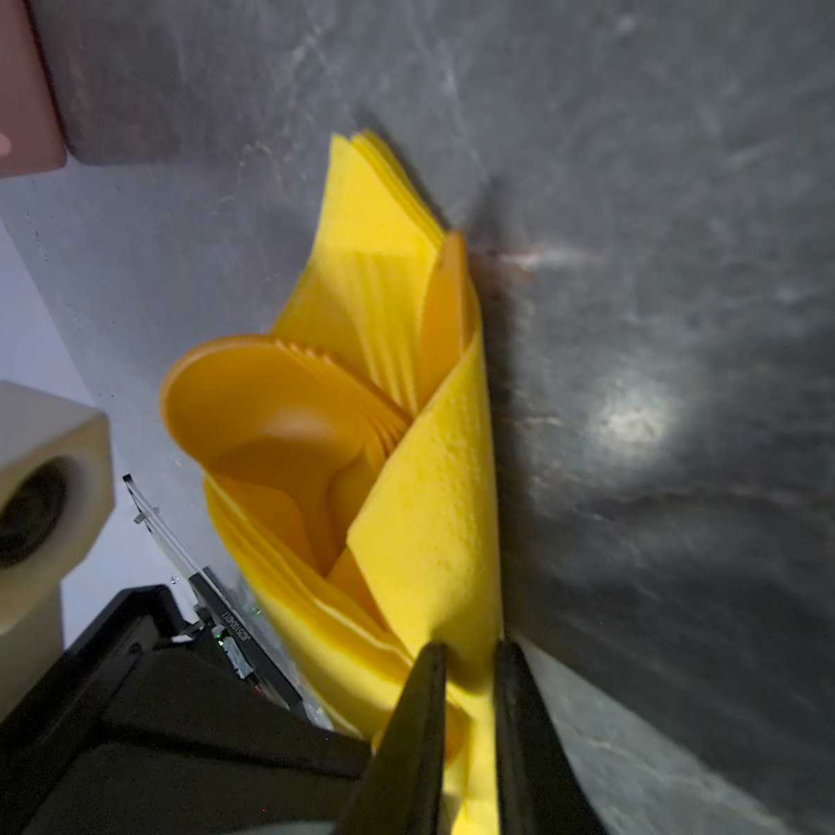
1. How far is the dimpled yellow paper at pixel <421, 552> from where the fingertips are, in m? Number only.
0.027
